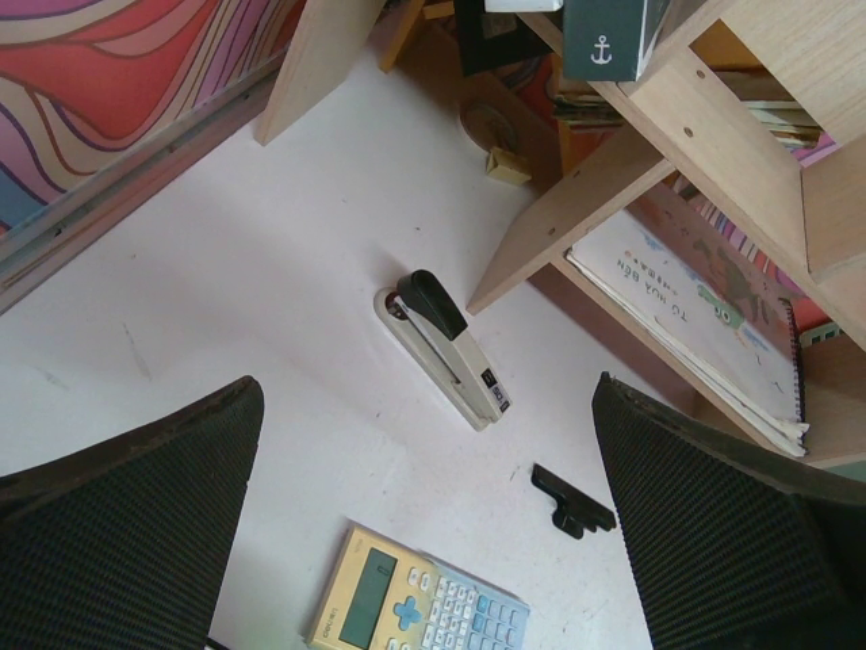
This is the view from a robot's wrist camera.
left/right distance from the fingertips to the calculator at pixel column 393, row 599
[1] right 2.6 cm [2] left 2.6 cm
2
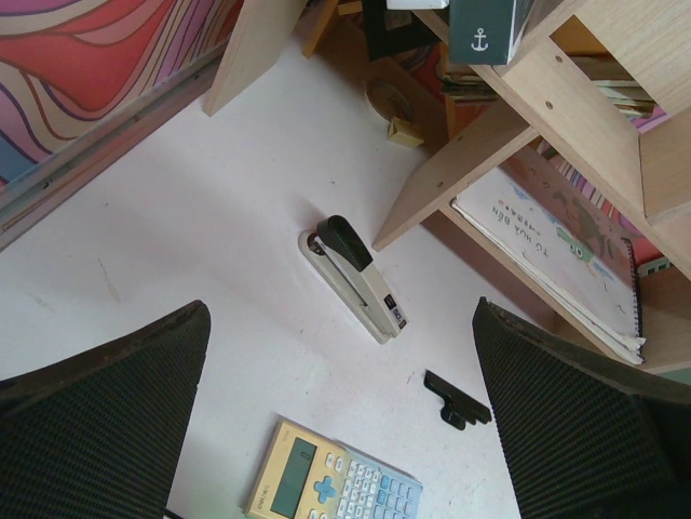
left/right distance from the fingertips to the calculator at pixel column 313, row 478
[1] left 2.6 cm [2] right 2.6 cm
1
